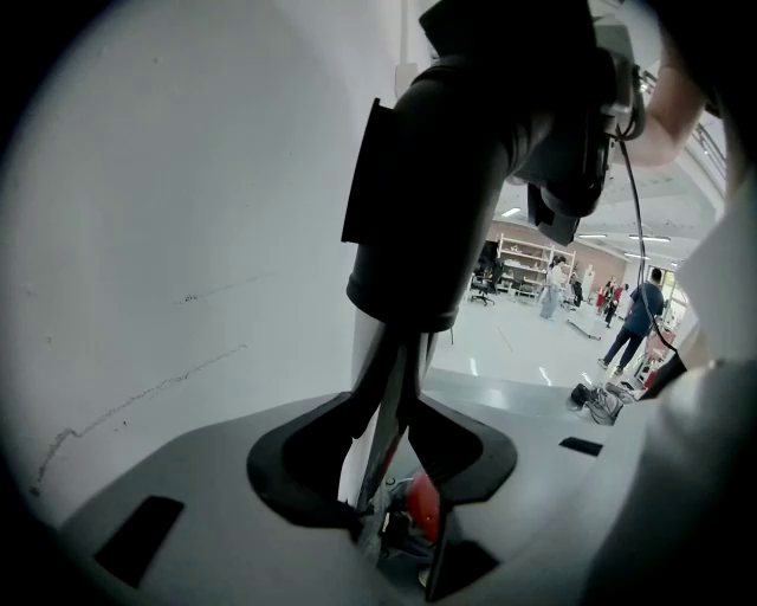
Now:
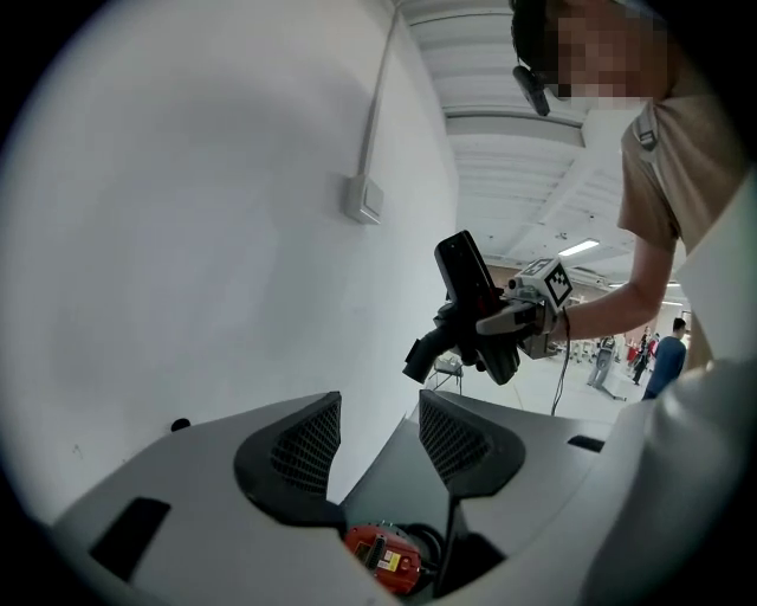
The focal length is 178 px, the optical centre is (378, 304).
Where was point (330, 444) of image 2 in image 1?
on the gripper
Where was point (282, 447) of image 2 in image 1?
on the gripper
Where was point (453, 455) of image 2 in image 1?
on the gripper
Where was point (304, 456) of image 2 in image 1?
on the gripper
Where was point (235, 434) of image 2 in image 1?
on the gripper
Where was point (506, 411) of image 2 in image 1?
on the gripper
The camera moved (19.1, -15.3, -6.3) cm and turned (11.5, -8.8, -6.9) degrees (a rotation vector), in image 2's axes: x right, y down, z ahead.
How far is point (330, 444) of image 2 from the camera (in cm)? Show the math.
In image 1: it moves with the camera, so can't triangulate
Depth by eye ≈ 8.1 cm
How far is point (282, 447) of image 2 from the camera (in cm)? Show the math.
In image 1: it moves with the camera, so can't triangulate
Depth by eye ≈ 4.7 cm
